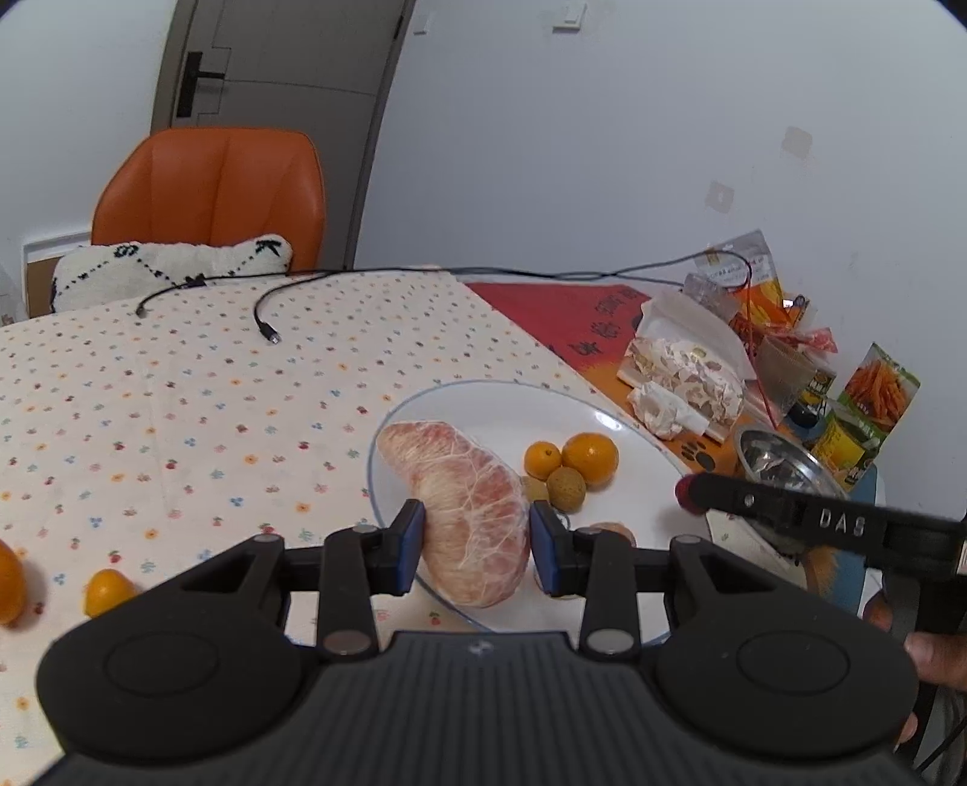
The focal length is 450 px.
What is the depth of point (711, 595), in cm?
6.8
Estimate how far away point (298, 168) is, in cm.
68.7
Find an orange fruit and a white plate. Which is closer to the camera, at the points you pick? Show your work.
Orange fruit: pixel (592, 454), depth ≈ 27.9 cm
White plate: pixel (505, 416), depth ≈ 31.3 cm
Compare the depths: 27.9 < 31.3
Answer: orange fruit
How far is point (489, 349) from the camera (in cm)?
44.8
